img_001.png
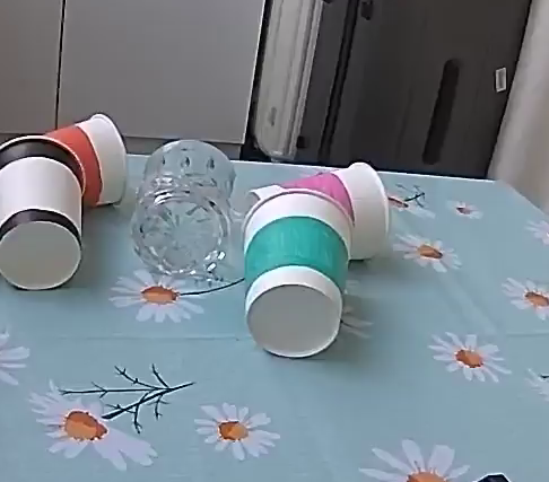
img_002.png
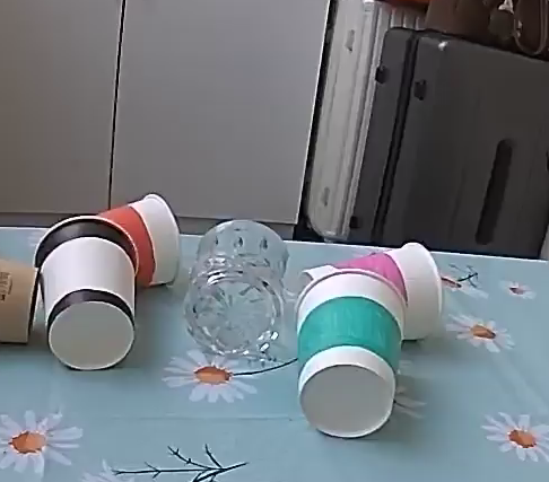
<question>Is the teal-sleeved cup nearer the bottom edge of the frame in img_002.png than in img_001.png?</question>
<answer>yes</answer>
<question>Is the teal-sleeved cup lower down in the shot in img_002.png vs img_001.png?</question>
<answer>yes</answer>
